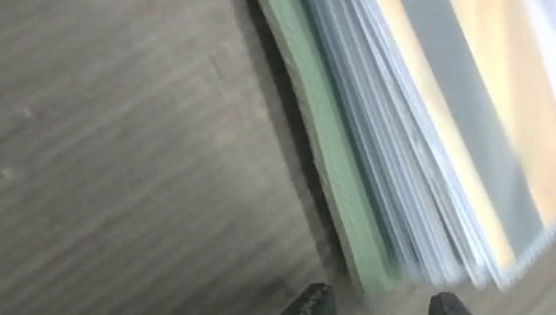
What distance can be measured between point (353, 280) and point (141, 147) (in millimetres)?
58

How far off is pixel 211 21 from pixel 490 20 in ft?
0.20

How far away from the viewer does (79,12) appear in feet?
0.44

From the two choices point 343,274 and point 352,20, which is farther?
point 343,274

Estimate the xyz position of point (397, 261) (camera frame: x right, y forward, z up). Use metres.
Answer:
(0.029, 0.154, -0.025)

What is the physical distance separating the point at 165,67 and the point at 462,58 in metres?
0.06

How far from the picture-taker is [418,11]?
5.47 inches

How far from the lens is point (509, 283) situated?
0.590 ft

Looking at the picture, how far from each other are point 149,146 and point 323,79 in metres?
0.04

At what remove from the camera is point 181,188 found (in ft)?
0.47

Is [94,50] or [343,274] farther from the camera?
[343,274]

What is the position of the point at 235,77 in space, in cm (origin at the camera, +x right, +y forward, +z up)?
(-0.8, 14.6, 1.7)

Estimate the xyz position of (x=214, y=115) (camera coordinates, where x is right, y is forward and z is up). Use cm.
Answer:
(-1.3, 14.5, 0.9)

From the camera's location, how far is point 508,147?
0.15m

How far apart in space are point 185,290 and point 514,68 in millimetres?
90

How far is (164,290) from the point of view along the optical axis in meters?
0.14

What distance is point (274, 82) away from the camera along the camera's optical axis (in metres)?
0.15

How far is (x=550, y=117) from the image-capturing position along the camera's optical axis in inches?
6.11

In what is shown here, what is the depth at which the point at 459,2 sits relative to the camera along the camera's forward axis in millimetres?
143
